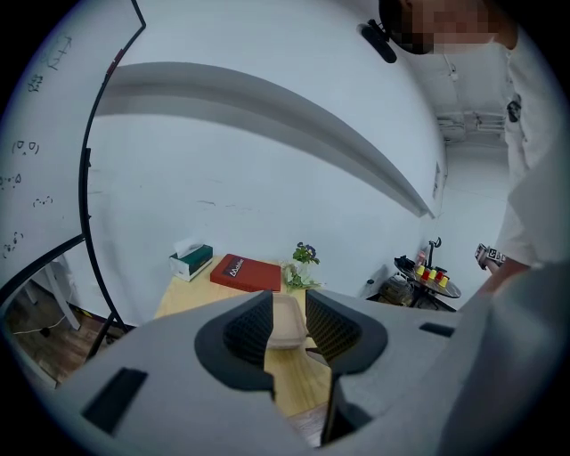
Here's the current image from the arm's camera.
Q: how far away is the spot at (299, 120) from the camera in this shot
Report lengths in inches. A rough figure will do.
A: about 22in
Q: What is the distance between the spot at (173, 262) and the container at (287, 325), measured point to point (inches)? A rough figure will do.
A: about 16in
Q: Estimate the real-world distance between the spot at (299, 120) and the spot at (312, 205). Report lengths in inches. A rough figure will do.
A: about 17in
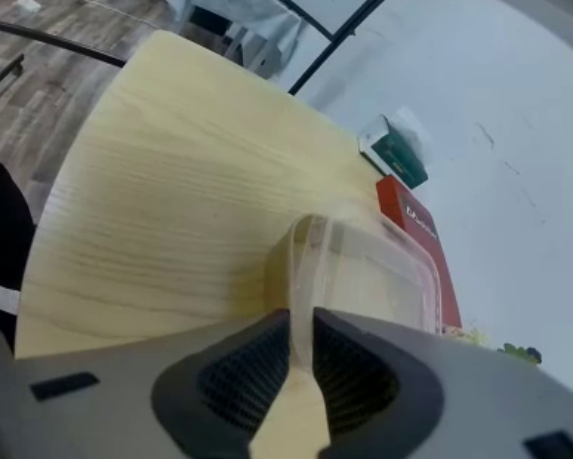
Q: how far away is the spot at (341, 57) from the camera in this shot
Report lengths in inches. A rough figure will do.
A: about 30in
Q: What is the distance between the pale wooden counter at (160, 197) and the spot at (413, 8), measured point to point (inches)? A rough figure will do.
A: about 39in
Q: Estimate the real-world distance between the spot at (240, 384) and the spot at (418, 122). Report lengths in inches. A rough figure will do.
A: about 19in
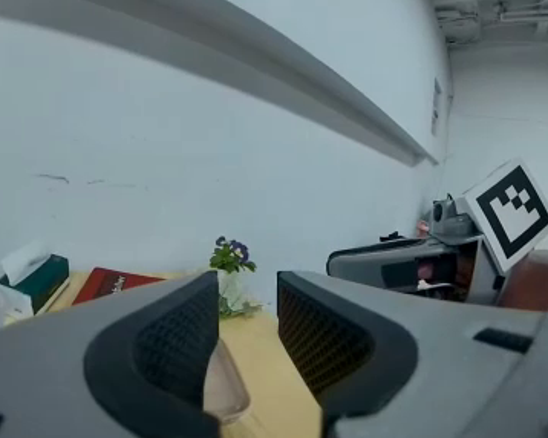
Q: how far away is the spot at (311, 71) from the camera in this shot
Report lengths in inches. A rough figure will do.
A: about 28in
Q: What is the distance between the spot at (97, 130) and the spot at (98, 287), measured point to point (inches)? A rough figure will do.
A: about 14in
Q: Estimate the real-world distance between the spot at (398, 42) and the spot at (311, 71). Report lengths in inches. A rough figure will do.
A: about 32in
